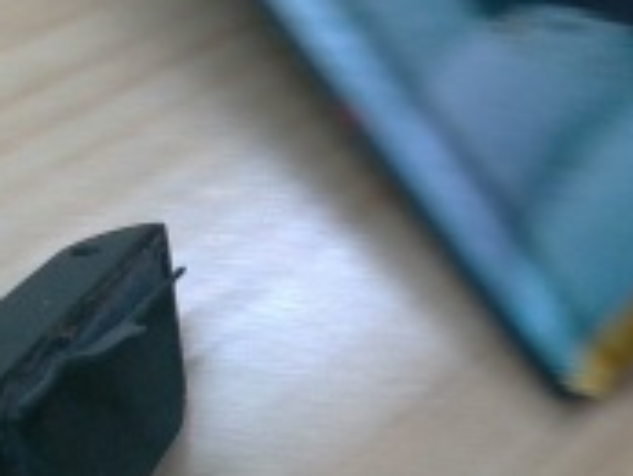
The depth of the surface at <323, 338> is 11.2 cm.
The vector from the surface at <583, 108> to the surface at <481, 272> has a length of 2.8 cm.
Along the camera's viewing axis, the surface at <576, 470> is 10.5 cm out.
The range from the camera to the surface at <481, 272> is 11.5 cm.
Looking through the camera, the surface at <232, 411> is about 10.7 cm away.
